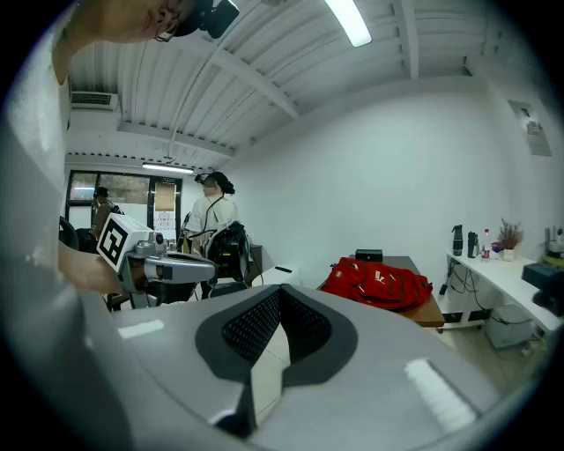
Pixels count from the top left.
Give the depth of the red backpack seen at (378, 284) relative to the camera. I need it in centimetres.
about 47.9 cm

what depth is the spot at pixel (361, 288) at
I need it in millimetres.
about 497 mm

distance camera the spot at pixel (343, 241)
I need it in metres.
about 1.372 m

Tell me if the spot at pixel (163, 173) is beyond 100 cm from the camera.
yes

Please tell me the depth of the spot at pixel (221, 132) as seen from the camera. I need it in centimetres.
about 220.4 cm

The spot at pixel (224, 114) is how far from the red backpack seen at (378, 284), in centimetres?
about 277.3 cm

